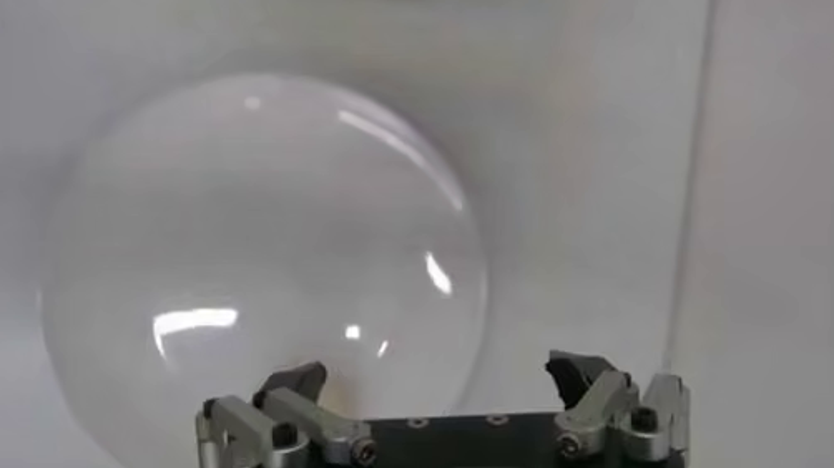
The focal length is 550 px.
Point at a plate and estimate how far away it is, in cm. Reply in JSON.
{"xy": [264, 277], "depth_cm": 39.5}
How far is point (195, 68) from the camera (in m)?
0.385
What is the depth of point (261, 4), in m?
0.396
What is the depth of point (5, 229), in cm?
35.7
